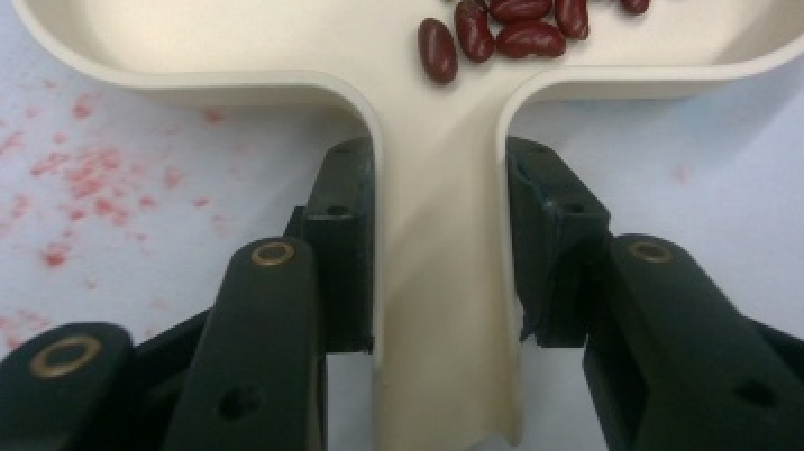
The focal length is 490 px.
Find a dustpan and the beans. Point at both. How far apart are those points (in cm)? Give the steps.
Dustpan: at (275, 10), depth ≈ 10.6 cm
Beans: at (546, 1), depth ≈ 10.1 cm
Gap in the image plane ≈ 5.8 cm
Depth gap = 10.6 - 10.1 = 0.5 cm
Total distance = √(gap in the image plane² + depth gap²) = √(5.8² + 0.5²) = 5.8 cm
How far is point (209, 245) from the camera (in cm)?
11.3
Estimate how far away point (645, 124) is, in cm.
11.4
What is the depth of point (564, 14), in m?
0.101
